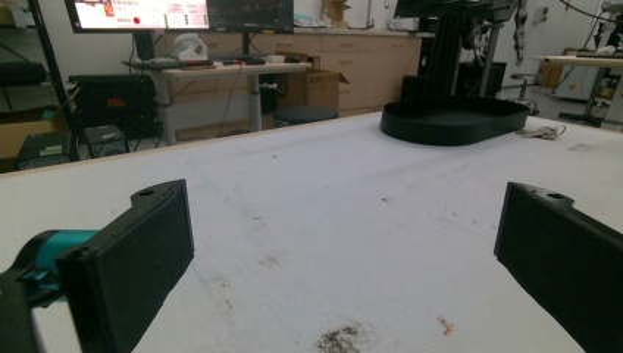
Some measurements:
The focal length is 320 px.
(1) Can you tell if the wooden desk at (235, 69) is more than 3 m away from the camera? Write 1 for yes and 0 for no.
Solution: 0
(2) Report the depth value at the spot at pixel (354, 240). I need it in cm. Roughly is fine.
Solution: 24 cm
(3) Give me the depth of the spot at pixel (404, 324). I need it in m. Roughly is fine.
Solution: 0.17 m
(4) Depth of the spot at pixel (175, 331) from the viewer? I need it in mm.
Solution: 161 mm
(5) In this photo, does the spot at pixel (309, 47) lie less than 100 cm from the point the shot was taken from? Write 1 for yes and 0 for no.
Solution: 0
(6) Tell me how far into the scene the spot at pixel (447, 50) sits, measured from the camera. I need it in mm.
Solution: 723 mm
